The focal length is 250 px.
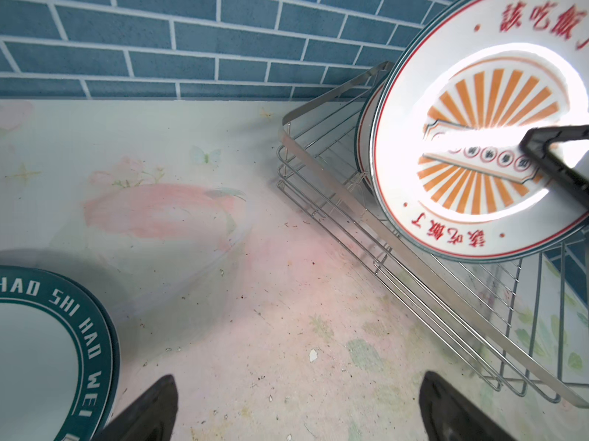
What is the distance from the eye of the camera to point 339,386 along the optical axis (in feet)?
0.848

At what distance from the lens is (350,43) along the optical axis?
496 millimetres

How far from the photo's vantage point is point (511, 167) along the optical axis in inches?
7.51

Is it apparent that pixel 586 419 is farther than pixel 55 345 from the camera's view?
Yes

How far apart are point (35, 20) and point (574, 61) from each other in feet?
1.654

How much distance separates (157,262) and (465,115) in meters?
0.314

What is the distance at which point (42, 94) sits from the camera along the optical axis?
362mm

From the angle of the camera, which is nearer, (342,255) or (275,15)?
(342,255)

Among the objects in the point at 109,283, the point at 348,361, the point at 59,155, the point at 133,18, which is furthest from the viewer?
the point at 133,18

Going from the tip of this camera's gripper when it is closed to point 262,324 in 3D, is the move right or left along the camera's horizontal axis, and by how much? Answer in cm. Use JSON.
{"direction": "left", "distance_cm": 3.6}

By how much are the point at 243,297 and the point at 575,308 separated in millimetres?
604

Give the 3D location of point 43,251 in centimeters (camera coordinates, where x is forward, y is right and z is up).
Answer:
(24.9, -25.0, -2.9)

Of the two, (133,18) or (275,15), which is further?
(275,15)

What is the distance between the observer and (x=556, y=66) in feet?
0.536

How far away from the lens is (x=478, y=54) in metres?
0.175

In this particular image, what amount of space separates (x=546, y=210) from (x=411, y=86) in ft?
0.443

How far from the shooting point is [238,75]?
0.453 m

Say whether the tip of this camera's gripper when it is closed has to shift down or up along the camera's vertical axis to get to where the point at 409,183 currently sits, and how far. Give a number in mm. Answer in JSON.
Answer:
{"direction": "up", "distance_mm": 85}

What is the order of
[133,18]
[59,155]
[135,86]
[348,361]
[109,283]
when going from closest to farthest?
[109,283] → [348,361] → [59,155] → [133,18] → [135,86]

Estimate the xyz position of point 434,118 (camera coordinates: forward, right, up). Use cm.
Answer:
(19.3, 10.6, 7.1)

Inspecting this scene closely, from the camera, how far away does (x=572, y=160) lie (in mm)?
173

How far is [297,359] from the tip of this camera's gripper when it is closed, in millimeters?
191

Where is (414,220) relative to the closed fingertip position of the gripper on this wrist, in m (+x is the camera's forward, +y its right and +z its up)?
(0.123, 0.103, 0.057)

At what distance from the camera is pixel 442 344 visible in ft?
1.049

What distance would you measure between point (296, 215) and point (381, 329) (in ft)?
0.596

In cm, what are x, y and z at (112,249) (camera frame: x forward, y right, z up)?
(26.7, -19.5, -3.0)

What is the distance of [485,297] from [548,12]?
362 millimetres
